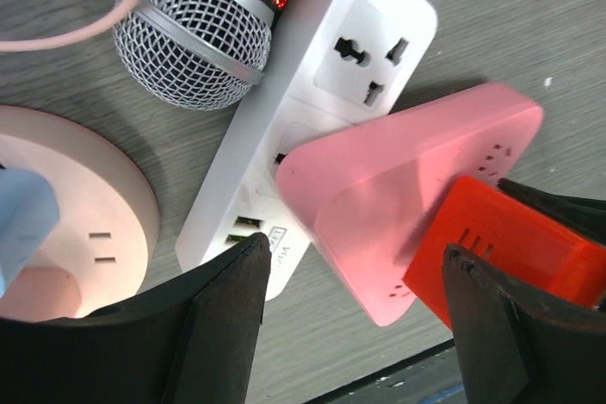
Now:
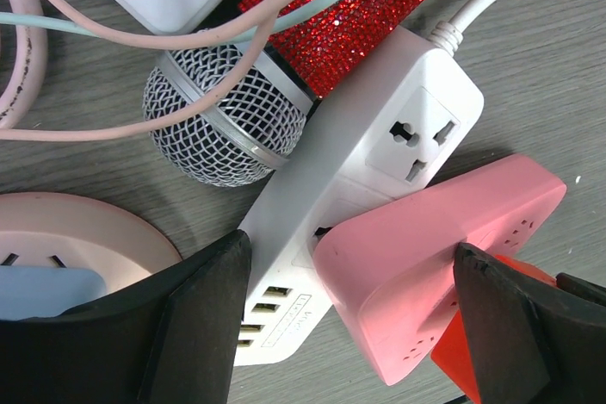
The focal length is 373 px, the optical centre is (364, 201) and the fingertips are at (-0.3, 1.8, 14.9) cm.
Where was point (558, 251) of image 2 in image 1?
[538, 169]
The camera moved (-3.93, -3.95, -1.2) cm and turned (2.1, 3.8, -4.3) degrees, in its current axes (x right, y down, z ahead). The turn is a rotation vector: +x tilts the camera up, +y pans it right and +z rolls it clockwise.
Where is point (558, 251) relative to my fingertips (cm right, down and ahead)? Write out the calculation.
In image 1: (538, 169)
Lens distortion: small
Corrected for the turn = (538, 169) rotated by (-2.1, -3.8, 4.3) degrees = (510, 195)
Parallax in y = 195 - 251 = -56 px
Pixels from centre = 195 - 201 = -6 px
Depth = (focal length * move down - pixels from centre * move ahead) / parallax = (373 * (-3.95) - (-6) * (-1.2)) / (-56) = (-1473.35 - 7.2) / (-56) = -1480.55 / (-56) = 26.4 cm
Right of the camera ~ 13.9 cm
Down from the camera ~ 3.5 cm
From the fingertips = (right, down, depth) - fingertips = (13.9, 3.5, 26.4) - (-0.3, 1.8, 14.9) = (14.2, 1.7, 11.5) cm
Between the fingers? no
